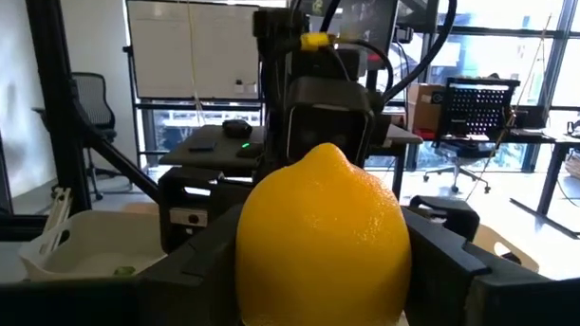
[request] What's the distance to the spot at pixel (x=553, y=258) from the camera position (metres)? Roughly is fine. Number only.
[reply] 2.1
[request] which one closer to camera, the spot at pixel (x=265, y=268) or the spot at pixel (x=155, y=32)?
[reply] spot at pixel (x=265, y=268)
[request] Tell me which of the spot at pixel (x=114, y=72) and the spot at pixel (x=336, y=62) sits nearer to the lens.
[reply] spot at pixel (x=336, y=62)
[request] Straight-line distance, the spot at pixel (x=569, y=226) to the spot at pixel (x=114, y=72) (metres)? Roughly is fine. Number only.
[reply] 4.3
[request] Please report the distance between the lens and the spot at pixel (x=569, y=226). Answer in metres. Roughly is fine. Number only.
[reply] 2.5
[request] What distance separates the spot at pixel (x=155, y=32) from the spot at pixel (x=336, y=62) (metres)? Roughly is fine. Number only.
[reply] 3.1
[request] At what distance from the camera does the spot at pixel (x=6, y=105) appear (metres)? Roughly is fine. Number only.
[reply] 2.7
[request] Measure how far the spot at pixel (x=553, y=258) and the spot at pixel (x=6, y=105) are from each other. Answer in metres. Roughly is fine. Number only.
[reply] 4.5
